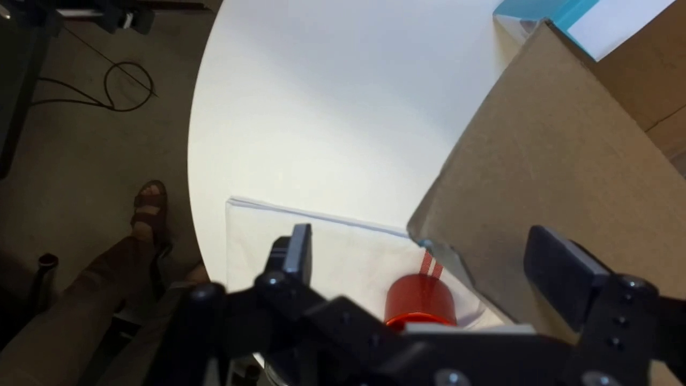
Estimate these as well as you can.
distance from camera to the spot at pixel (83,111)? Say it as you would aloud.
One hundred thirty-nine centimetres.
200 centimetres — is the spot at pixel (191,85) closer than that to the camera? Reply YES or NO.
YES.
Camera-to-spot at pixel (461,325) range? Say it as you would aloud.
Forty-eight centimetres.
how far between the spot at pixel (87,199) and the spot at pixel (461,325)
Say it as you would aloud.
One hundred fifty-six centimetres.
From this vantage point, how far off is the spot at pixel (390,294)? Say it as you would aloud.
Forty-six centimetres.
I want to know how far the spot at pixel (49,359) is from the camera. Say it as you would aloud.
Seventy-eight centimetres.
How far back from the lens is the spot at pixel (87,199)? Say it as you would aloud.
One hundred fifty-three centimetres.
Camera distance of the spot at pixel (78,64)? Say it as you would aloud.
One hundred thirty-two centimetres.
